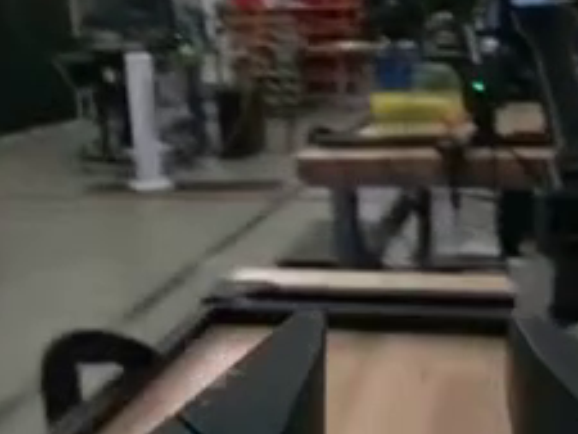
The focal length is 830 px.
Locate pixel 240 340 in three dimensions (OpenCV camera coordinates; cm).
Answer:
(-4.5, 11.7, 80.1)

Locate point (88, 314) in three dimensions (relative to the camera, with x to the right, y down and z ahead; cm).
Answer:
(-81.7, 40.2, 351.1)

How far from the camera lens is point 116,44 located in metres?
5.355

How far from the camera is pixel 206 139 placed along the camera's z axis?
547.7 cm

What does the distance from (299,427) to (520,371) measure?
1.24 inches

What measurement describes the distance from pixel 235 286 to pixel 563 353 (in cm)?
82.6

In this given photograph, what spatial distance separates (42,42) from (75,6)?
0.318m

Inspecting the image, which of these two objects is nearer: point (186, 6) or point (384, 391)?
point (384, 391)

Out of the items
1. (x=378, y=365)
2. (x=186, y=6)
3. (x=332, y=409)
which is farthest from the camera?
(x=186, y=6)

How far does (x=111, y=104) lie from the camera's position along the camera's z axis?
18.318 ft

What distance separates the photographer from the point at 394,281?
92.4cm

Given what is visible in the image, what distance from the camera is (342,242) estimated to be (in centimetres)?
200.9

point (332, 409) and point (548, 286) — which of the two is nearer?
point (332, 409)

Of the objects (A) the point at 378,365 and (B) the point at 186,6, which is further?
(B) the point at 186,6

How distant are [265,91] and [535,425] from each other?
208.58 inches

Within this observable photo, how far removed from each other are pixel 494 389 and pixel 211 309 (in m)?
0.313

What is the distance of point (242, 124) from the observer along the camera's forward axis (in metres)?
5.366

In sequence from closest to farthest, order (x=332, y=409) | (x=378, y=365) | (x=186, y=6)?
(x=332, y=409) → (x=378, y=365) → (x=186, y=6)

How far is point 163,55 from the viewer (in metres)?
5.333

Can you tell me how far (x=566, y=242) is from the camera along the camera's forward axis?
735 millimetres

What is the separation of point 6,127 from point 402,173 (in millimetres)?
3922

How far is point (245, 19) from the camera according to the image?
17.220 ft

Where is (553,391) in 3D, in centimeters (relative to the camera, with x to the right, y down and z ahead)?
(2.8, 1.8, 8.5)
